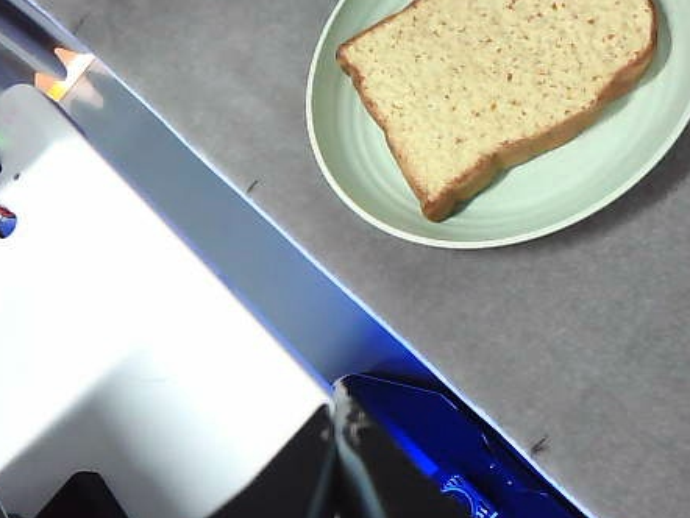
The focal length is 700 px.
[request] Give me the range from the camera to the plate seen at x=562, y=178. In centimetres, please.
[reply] Roughly 34.1 cm.
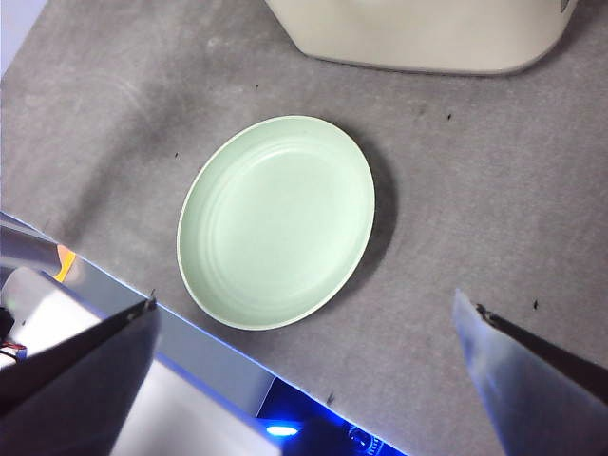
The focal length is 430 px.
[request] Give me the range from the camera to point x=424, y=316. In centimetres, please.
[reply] Roughly 32.1 cm.
